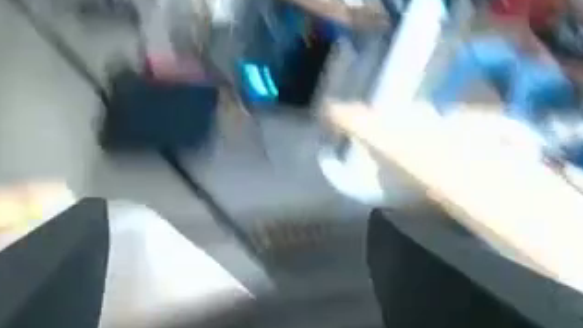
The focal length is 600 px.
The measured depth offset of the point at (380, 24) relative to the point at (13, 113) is 3.0 feet.
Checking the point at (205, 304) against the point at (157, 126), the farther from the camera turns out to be the point at (157, 126).
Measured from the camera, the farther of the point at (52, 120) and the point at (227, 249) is the point at (52, 120).
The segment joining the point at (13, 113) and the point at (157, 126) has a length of 2.1 feet.
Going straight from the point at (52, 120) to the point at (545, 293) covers 8.6 feet.
